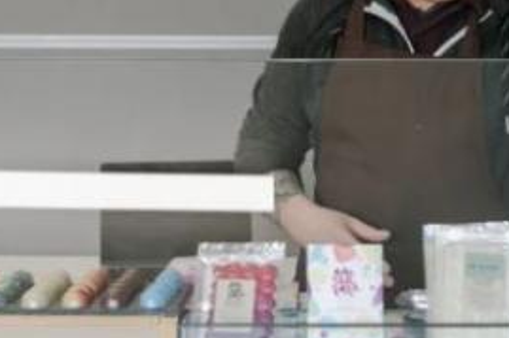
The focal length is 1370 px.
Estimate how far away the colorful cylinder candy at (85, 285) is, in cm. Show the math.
Edge pixels: (106, 266), (67, 310)
Actual span ≈ 5.8 cm
Span in pixels = sqrt((106 - 67)^2 + (310 - 266)^2) = 59 px
Distance = focal length * actual span / span in pixels = 1370 * 5.8 / 59 = 134.7 cm
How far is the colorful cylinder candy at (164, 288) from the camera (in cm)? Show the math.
Edge pixels: (179, 271), (143, 310)
Actual span ≈ 5.3 cm
Span in pixels = sqrt((179 - 143)^2 + (310 - 271)^2) = 53 px
Distance = focal length * actual span / span in pixels = 1370 * 5.3 / 53 = 137.0 cm
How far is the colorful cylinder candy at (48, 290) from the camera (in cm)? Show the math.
Edge pixels: (61, 269), (31, 310)
Actual span ≈ 5.1 cm
Span in pixels = sqrt((61 - 31)^2 + (310 - 269)^2) = 51 px
Distance = focal length * actual span / span in pixels = 1370 * 5.1 / 51 = 137.0 cm
